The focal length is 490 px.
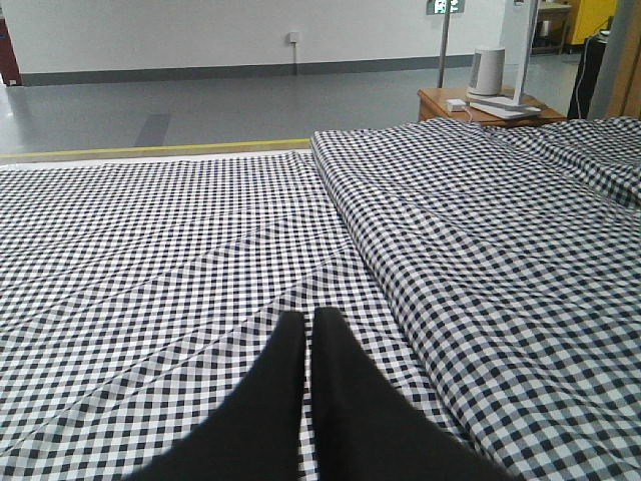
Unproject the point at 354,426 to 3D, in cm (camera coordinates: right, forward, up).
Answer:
(0.6, 7.0, -2.9)

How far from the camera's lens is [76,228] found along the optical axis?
110.2 cm

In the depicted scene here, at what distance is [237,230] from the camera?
1072 millimetres

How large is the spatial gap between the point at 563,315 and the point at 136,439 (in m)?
0.568

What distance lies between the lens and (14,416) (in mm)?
648

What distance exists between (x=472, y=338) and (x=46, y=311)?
2.243 feet

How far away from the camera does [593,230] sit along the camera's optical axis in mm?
846

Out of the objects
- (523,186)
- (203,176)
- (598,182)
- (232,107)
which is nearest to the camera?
(523,186)

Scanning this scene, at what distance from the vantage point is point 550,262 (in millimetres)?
776

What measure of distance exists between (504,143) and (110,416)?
1062mm

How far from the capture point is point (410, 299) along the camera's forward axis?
0.753m

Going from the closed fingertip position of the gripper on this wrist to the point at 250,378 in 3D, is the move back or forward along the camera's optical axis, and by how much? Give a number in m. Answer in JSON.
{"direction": "back", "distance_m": 0.033}

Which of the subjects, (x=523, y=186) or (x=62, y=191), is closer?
(x=523, y=186)

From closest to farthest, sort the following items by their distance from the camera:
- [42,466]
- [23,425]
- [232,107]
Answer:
[42,466], [23,425], [232,107]

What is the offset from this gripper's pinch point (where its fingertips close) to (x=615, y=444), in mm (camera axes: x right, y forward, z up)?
(304, 378, -195)

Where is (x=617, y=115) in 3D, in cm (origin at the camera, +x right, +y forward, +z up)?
(98.9, 161.5, 33.7)

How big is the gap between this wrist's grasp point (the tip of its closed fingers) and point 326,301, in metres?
0.738

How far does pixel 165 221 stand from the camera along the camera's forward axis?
3.677ft

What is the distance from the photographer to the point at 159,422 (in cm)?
63.8

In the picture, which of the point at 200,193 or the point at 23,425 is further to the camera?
the point at 200,193

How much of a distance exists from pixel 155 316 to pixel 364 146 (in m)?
0.727

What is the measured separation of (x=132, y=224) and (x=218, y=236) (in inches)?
8.36

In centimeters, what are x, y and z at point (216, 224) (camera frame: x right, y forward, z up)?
(-21.0, 109.8, -1.1)

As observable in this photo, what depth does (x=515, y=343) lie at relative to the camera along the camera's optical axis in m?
0.631

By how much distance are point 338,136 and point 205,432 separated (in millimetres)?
1349

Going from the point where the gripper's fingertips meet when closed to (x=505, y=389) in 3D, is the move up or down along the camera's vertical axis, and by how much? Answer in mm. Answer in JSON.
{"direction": "down", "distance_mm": 163}

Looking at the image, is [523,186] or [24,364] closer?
[24,364]
